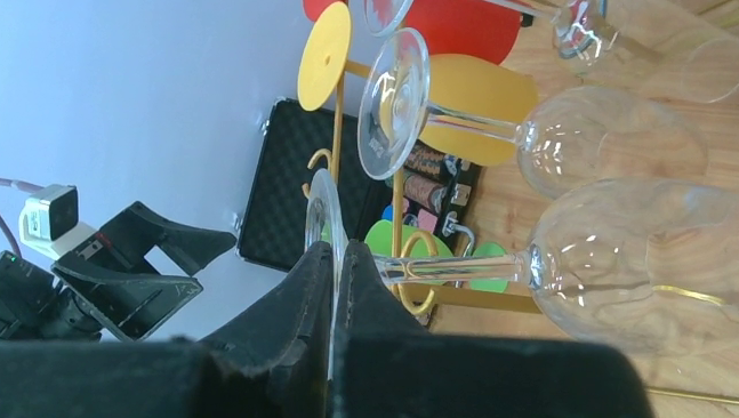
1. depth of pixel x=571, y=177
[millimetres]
242 mm
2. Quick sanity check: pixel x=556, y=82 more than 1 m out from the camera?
No
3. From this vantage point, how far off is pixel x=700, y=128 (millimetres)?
439 mm
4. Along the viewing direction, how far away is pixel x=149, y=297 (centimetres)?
42.3 cm
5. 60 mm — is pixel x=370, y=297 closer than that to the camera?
No
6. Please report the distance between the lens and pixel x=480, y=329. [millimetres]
638 mm
